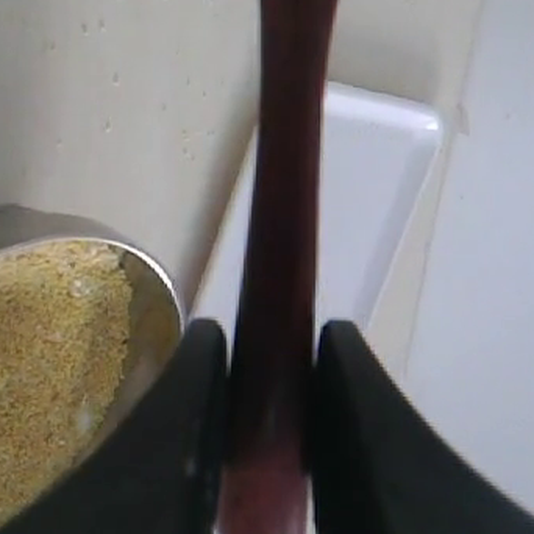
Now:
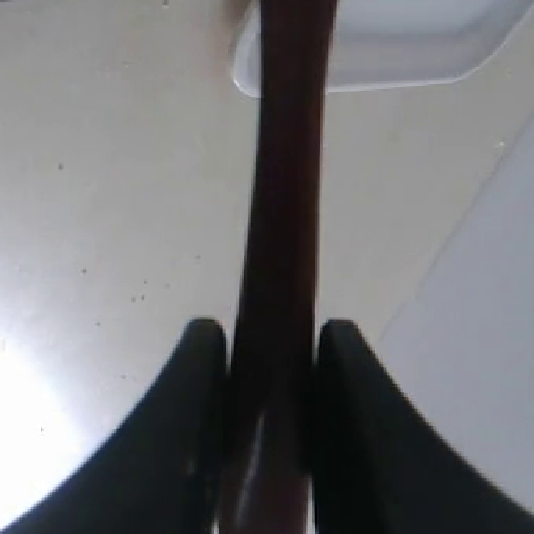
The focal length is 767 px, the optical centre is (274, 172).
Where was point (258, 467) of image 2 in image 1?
moved
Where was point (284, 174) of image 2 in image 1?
moved
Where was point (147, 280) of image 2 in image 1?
out of view
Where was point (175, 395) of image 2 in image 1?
on the gripper
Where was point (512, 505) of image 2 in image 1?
on the gripper
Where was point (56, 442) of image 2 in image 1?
out of view
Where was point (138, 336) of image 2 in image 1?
out of view
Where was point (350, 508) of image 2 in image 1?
on the gripper
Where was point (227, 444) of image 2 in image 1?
on the gripper
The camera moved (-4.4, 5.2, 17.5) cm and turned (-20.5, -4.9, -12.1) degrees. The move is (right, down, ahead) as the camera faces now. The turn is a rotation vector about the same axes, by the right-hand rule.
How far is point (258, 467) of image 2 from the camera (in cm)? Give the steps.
Same point in image 1: it moved, so can't triangulate
Depth by eye ≈ 10.4 cm
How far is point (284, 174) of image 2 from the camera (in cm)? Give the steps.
Same point in image 1: it moved, so can't triangulate
Depth by eye ≈ 9.9 cm
